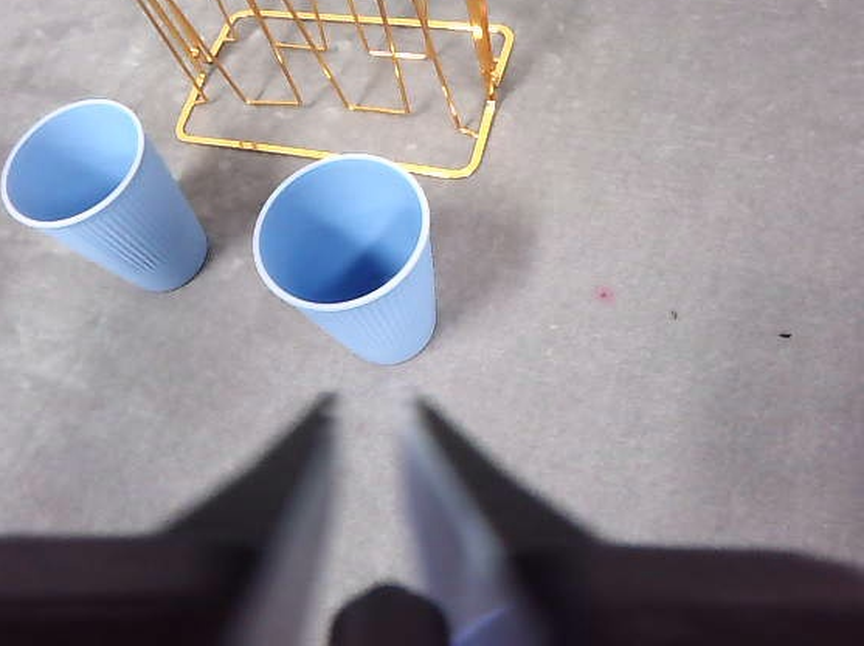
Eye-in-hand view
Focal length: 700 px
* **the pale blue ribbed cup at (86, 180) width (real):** 0.074 m
